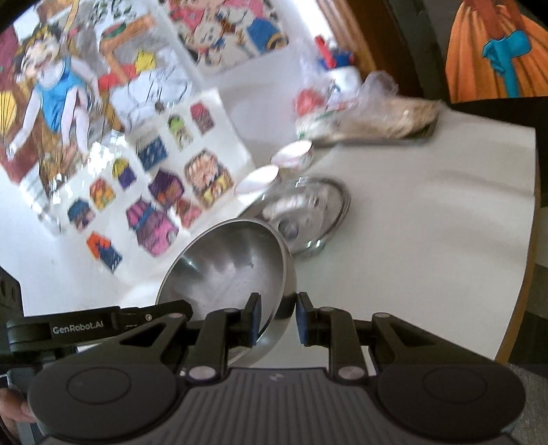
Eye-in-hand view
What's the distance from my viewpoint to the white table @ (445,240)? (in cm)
About 22.1 cm from the camera.
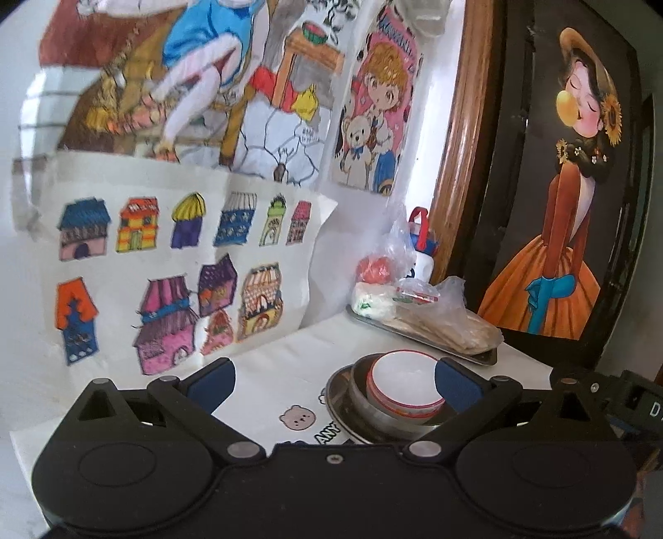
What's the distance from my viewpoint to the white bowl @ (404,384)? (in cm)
About 30.3 cm from the camera.
